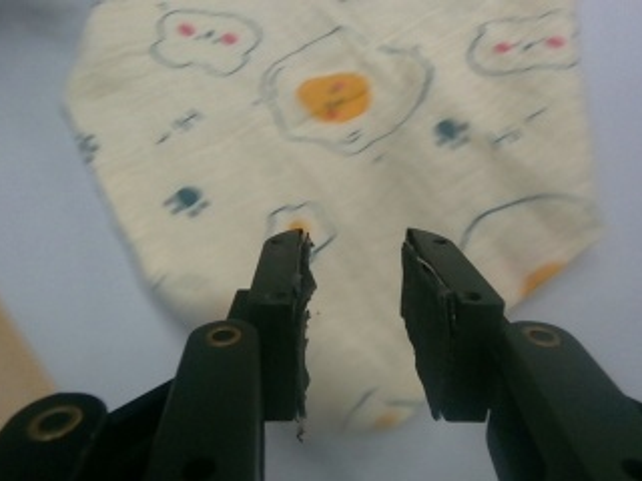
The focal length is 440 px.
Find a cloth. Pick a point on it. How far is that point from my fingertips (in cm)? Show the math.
Where the fingertips would meet: at (352, 265), depth ≈ 11.2 cm
Cloth: at (352, 119), depth ≈ 20.8 cm
Forward = object depth - fingertip depth = 20.8 - 11.2 = 9.6 cm
Right of the fingertips ≈ 0.7 cm
Down from the fingertips ≈ -6.4 cm
Total distance = √(forward² + right² + down²) = √(9.6² + 0.7² + (-6.4)²) = 11.6 cm
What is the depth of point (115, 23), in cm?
24.9
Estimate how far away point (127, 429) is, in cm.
6.1
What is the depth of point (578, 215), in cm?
18.5
